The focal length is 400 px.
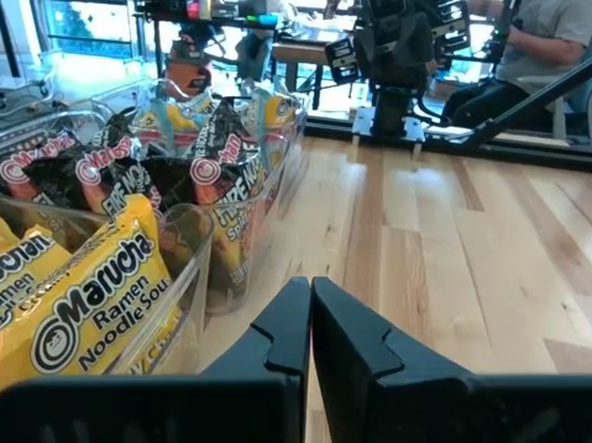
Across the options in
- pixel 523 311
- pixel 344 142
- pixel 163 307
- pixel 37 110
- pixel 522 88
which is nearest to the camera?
pixel 163 307

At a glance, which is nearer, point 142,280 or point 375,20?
point 142,280

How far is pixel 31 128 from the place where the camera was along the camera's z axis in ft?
1.225

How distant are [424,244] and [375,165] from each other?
23.7 cm

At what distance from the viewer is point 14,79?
3.062 m

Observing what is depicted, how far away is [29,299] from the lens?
0.516 feet

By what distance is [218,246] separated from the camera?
31.0 cm

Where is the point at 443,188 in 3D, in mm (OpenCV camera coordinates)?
(214, -49, 600)

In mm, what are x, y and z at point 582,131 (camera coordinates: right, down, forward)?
(1739, -549, 2524)

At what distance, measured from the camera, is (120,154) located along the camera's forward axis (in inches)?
14.20

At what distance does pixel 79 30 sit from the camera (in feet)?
13.177

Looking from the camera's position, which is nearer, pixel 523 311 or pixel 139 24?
pixel 523 311

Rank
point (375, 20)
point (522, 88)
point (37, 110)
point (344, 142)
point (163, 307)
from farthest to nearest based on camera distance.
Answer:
point (37, 110), point (522, 88), point (344, 142), point (375, 20), point (163, 307)

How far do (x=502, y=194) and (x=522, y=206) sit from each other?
41 mm

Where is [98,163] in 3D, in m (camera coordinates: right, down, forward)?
(-0.172, -0.051, 0.338)

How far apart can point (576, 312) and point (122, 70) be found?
14.589 ft

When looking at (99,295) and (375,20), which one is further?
(375,20)

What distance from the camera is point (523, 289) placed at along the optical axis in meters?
0.394

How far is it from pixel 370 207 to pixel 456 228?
0.345 ft

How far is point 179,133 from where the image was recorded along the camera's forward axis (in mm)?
493

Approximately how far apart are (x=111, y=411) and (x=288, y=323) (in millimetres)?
44

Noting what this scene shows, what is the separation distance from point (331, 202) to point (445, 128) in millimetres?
388

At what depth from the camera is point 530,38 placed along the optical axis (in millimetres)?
2213
